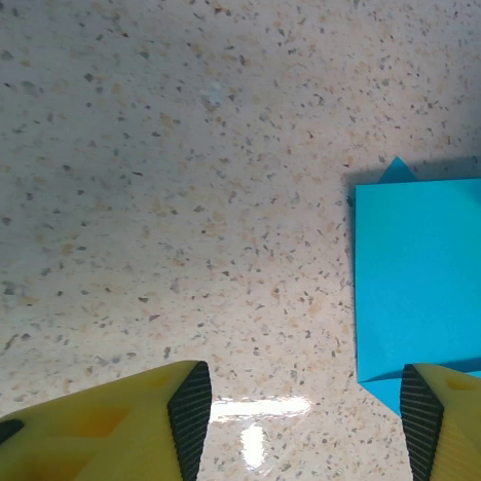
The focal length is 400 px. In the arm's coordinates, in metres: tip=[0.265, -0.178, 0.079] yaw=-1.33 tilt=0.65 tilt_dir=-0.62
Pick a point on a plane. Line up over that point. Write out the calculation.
Plane: pixel (434, 275)
Going straight down, the gripper lands at: (215, 312)
Error right in the picture ≈ 0.110 m
Error up in the picture ≈ 0.006 m
Picture right, in the arm's axes = (cos(yaw), sin(yaw)) = (cos(-1.33), sin(-1.33)) = (0.238, -0.971)
Picture up, in the arm's axes = (-sin(yaw), cos(yaw)) = (0.971, 0.238)
Move = error right · picture right + error up · picture up = 0.110 · (0.238, -0.971) + 0.006 · (0.971, 0.238) = (0.032, -0.105) m
New position = tip + move = (0.265, -0.178) + (0.032, -0.105) = (0.297, -0.283) m
Distance to move = √(0.032² + (-0.105)²) = 0.110 m
Lined up before moving (within 0.02 m)? 0.110 ≥ 0.02, so no
